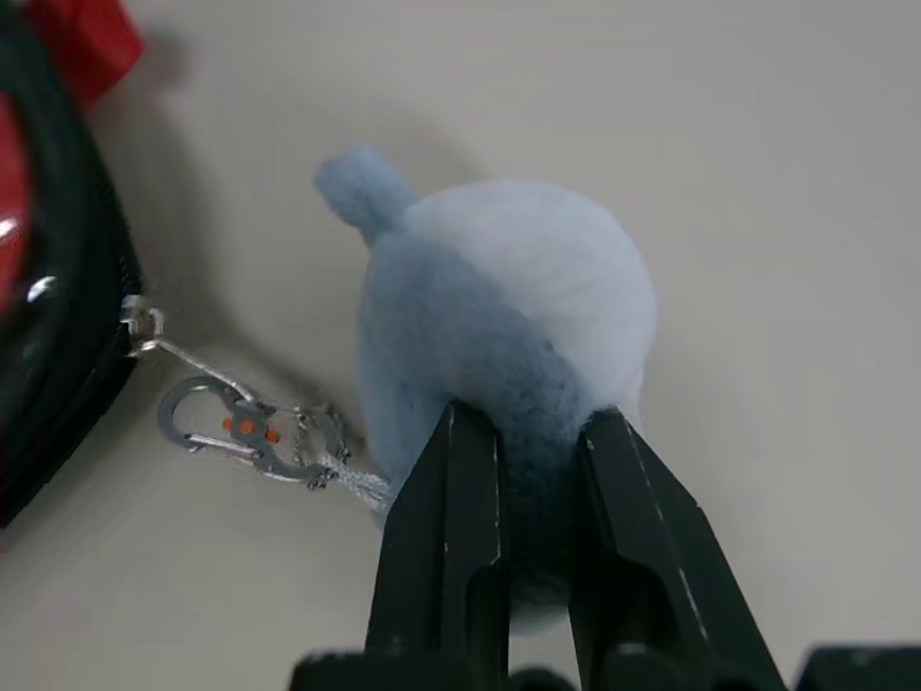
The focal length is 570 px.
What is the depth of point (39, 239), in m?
0.12
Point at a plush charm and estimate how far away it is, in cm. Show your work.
Position in the image: (510, 295)
Edge pixels: (474, 184), (559, 606)
Size in the image = √((559 − 474)² + (606 − 184)²) = 430 px
True size ≈ 6.5 cm
Distance from the camera = focal length × true size ÷ size in the image = 570 × 6.5 ÷ 430 = 8.6 cm
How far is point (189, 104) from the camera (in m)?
0.15
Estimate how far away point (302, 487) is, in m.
0.14
